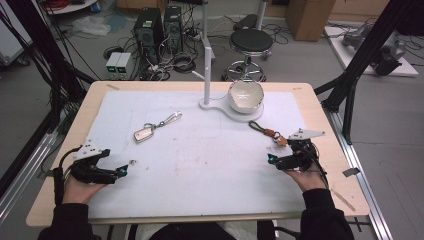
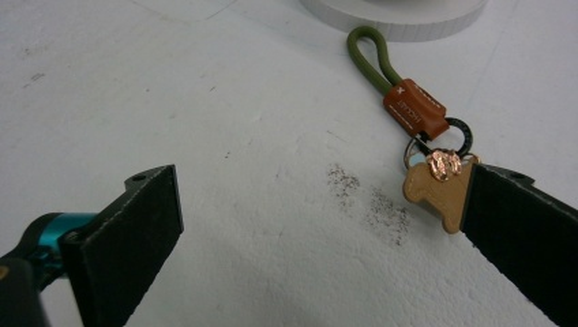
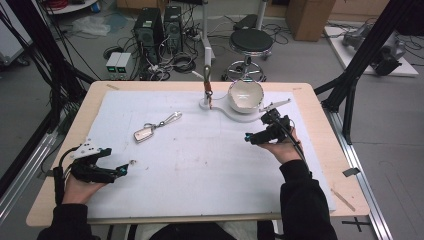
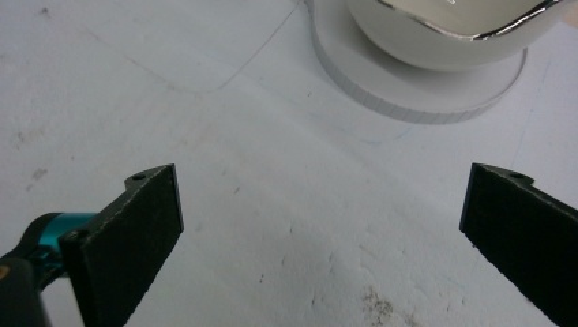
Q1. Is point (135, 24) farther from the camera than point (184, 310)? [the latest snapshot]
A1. yes

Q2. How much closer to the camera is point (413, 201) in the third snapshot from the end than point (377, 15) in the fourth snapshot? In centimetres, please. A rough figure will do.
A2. 3 centimeters

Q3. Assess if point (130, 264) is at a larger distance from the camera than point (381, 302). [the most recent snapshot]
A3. no

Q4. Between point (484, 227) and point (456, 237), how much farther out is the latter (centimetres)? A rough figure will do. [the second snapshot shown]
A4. about 6 centimeters

